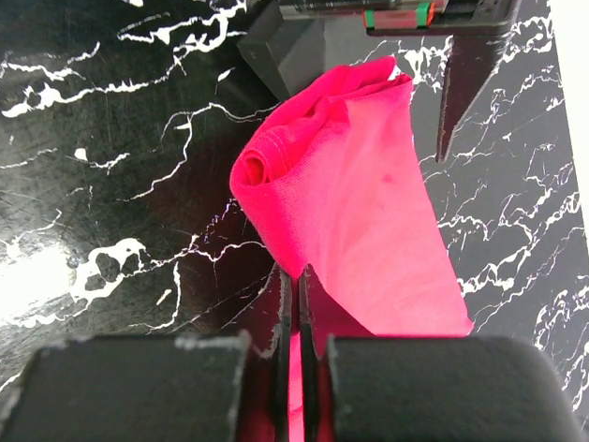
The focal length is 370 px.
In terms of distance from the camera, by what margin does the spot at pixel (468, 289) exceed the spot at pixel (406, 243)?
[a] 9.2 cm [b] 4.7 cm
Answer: a
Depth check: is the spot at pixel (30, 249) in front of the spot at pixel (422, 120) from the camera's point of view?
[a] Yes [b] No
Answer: a
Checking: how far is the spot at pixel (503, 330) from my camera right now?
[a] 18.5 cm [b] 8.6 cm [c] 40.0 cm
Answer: c
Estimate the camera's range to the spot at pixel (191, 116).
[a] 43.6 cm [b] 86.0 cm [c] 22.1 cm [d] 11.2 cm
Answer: c
